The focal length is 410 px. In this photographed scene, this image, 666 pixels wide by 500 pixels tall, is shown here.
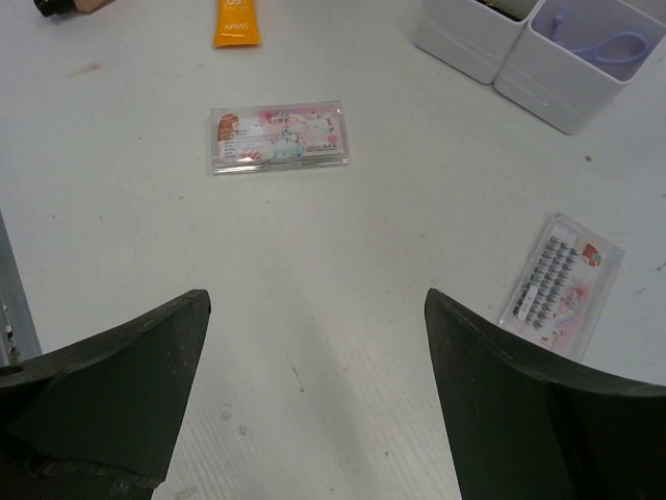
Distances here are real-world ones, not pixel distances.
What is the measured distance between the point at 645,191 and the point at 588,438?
0.404 m

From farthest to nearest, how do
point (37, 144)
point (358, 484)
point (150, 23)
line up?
point (150, 23) → point (37, 144) → point (358, 484)

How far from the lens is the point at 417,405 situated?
0.291m

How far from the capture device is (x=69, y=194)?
1.108ft

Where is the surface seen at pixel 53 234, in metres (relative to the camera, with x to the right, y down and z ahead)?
(-0.225, -0.017, 0.324)

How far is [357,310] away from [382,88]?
22.1cm

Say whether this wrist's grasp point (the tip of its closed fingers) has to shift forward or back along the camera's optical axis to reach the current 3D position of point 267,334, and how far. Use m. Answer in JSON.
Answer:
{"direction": "forward", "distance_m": 0.155}

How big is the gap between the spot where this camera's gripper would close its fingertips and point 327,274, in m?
0.174

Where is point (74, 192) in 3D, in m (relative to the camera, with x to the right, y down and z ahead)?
(-0.217, -0.054, 0.339)

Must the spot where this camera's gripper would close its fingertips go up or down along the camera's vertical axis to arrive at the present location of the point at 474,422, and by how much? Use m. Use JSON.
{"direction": "down", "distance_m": 0.025}

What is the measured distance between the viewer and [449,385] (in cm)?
12.2

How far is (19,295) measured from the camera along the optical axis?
12.12 inches

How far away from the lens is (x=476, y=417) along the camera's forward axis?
99mm

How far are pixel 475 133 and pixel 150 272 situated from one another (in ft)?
1.012

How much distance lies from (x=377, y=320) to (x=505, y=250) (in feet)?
0.408

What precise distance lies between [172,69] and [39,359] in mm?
376

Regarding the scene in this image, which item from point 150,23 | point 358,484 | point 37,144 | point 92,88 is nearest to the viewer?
point 358,484

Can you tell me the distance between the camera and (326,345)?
0.304 metres

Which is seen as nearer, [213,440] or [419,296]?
[213,440]

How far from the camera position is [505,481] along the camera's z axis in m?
0.083

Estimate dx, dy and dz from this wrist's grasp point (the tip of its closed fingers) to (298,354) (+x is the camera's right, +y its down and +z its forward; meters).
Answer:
(-0.020, 0.056, 0.151)

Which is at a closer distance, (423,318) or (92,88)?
(423,318)

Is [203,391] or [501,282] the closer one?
[203,391]

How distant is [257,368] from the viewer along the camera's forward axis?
0.295 meters

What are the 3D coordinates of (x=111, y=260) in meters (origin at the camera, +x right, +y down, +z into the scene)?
(-0.174, 0.004, 0.319)

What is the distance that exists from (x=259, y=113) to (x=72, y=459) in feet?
1.094

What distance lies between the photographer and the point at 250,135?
35.1 cm
